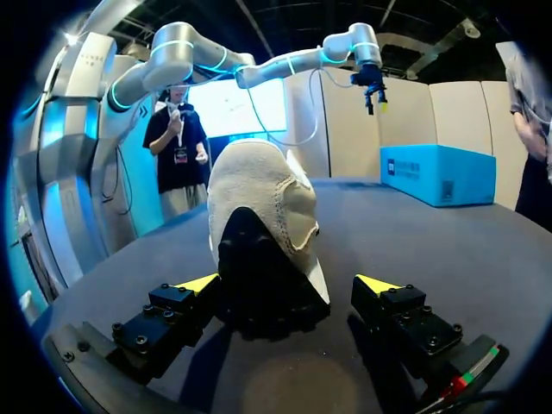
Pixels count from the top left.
Question: Tell me the distance from the camera to the point at (191, 260). Answer in a sentence.
Answer: I'd estimate 20.7 cm.

Question: Tell me which of the point at (191, 138) and the point at (189, 279) is more distant from the lens. Tell me briefly.
Answer: the point at (191, 138)

Question: Now determine: the point at (339, 352) or the point at (329, 158), which is farther from the camera? Answer in a sentence.
Answer: The point at (329, 158) is farther.

Question: In this picture, how far from the camera is the point at (202, 145)? Answer in a sentence.
Answer: The camera is 123.0 cm from the point at (202, 145).

Question: distance between the point at (339, 352) and the point at (191, 260)? Answer in a sentence.
Answer: The distance is about 20.0 cm.

Question: Is the camera more than 4 cm away from the point at (247, 351)?
Answer: yes

